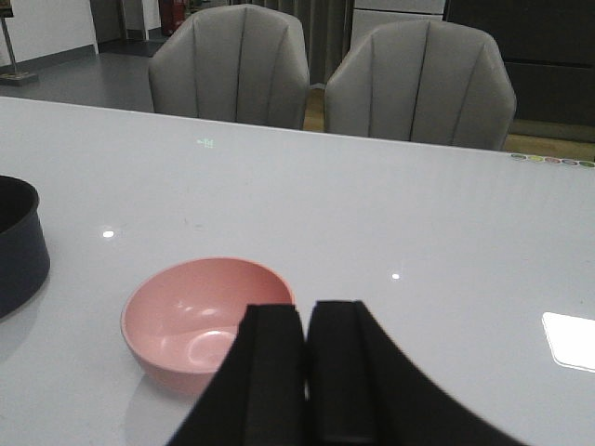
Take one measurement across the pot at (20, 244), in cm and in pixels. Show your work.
Actual size ≈ 12.2 cm
Edge pixels: (25, 181), (25, 303)
Apparent size = 303 − 181 = 122 px
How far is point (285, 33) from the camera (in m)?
1.307
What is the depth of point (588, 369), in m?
0.398
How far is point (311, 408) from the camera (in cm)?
8.5
